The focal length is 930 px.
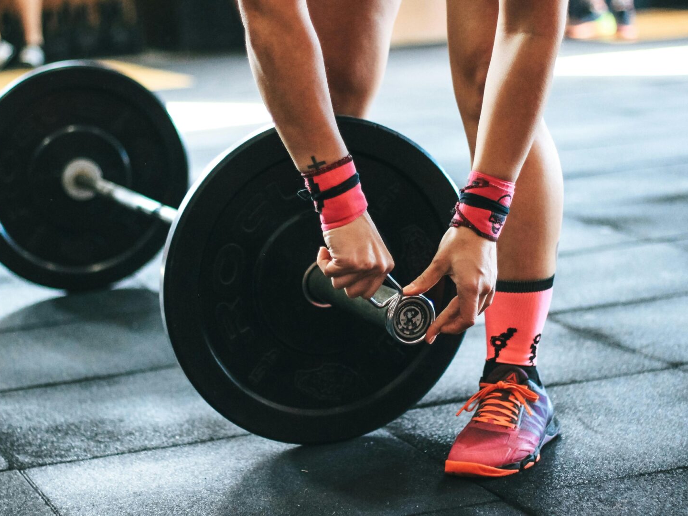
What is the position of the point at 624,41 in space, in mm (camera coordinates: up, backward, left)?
(1677, -7178, -2168)

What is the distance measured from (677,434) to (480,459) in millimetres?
313

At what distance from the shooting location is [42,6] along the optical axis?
7.30 m

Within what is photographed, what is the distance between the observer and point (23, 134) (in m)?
2.04

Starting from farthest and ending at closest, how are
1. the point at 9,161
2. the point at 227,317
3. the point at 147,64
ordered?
1. the point at 147,64
2. the point at 9,161
3. the point at 227,317

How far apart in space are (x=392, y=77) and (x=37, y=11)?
2820 mm

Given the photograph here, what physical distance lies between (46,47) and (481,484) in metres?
6.83

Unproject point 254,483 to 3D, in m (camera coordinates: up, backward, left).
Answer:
(-0.30, -1.24, 0.12)

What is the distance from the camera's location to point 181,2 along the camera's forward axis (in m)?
7.68

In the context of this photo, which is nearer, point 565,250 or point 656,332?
point 656,332

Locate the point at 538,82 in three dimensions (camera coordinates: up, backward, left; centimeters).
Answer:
(20, -108, -23)

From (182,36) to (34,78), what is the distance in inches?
240

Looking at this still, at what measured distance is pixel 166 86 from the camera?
573 cm

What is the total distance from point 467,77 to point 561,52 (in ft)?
19.1

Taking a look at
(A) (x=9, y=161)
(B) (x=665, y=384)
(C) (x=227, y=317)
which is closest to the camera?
(C) (x=227, y=317)

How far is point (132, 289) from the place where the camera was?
2186 mm

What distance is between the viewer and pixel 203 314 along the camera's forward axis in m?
1.23

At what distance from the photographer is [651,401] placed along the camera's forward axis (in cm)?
145

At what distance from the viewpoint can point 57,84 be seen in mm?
2027

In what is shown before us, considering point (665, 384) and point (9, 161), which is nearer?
point (665, 384)

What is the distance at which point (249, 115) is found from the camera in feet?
14.9

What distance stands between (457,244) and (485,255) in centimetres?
3

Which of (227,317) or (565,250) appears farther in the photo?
(565,250)
